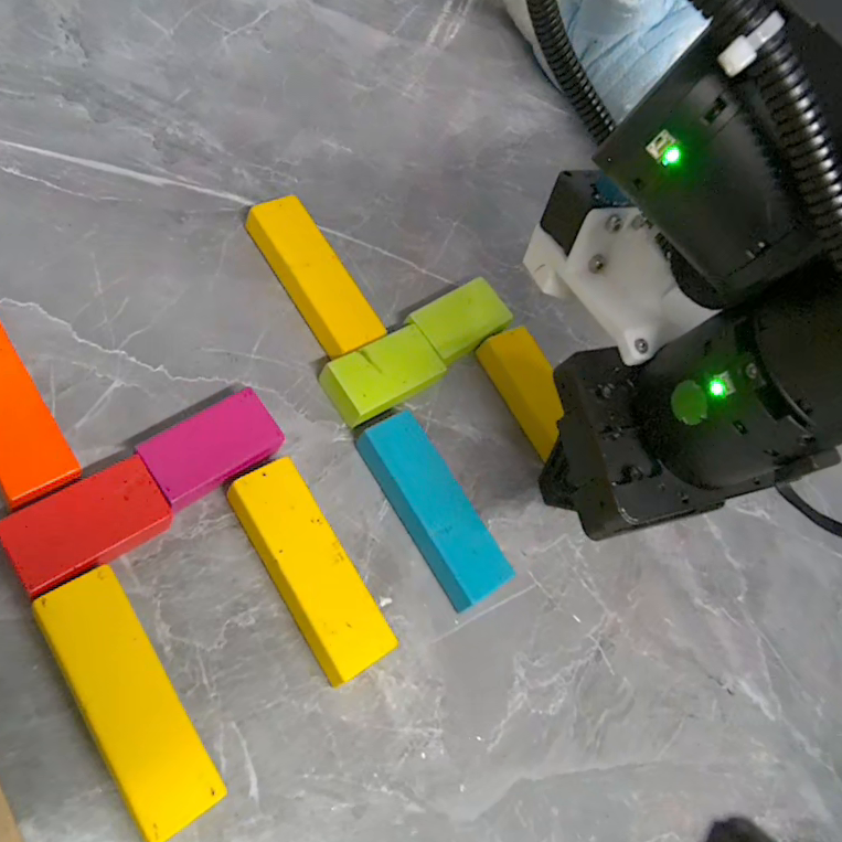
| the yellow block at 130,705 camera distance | 26 cm |
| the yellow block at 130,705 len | 9 cm |
